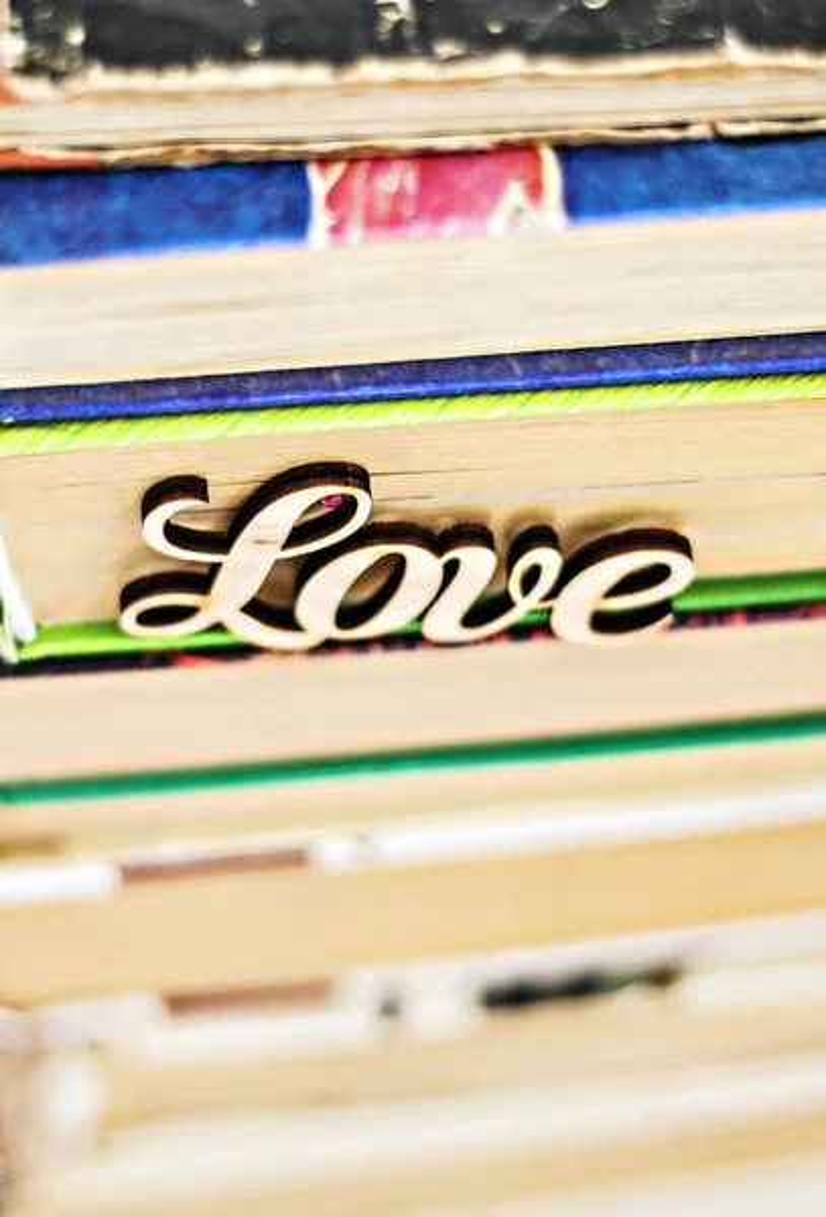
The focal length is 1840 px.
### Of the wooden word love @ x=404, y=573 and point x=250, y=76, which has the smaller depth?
point x=250, y=76

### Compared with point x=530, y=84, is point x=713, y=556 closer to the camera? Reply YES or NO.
NO.

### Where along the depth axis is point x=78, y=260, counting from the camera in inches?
6.9

